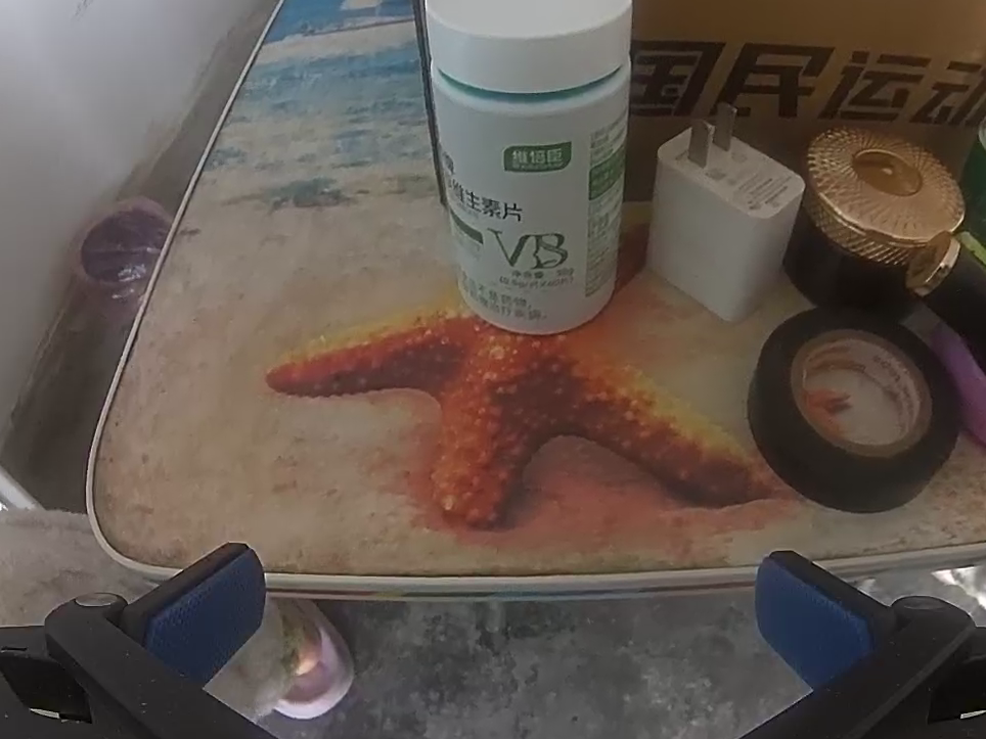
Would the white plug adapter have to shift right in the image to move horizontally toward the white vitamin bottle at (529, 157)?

no

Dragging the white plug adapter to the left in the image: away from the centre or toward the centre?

toward the centre

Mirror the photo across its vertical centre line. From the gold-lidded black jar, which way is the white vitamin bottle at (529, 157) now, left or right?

right

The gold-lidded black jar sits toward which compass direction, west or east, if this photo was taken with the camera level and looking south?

west

